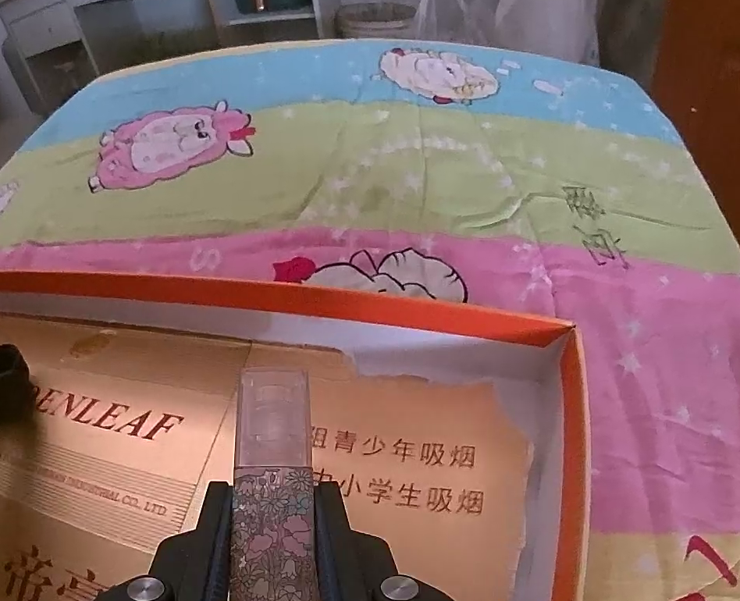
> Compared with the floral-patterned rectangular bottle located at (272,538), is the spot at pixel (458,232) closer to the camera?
No.
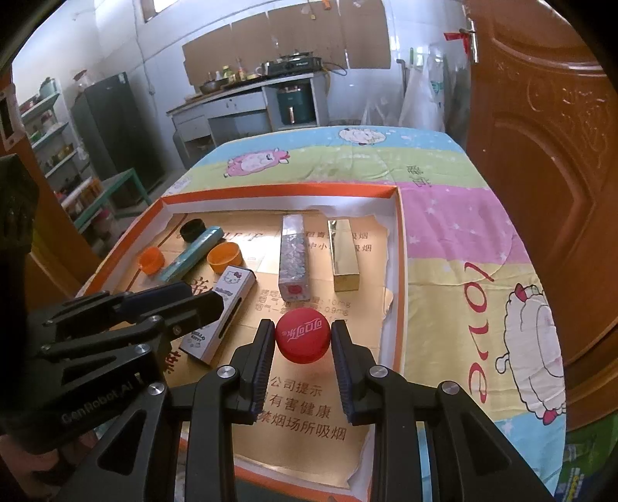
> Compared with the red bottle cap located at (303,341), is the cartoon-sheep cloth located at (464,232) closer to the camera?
No.
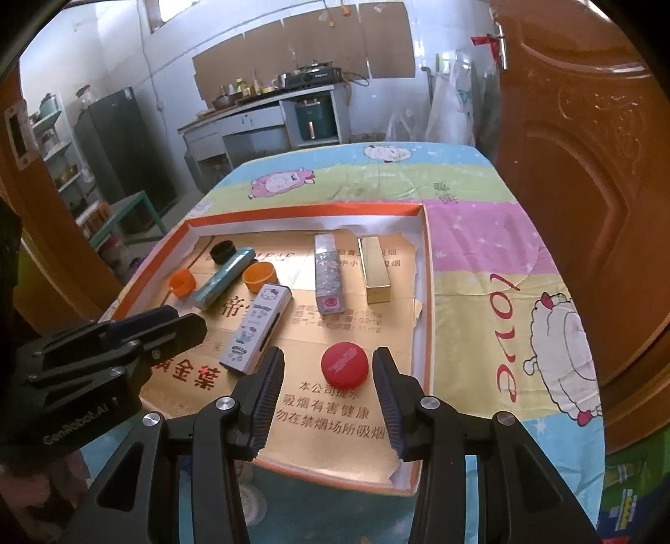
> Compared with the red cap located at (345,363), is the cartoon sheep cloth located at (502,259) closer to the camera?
No.
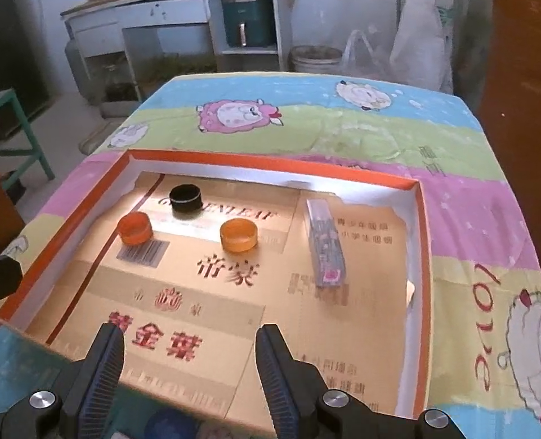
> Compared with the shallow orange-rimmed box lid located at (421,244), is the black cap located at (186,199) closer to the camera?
No.
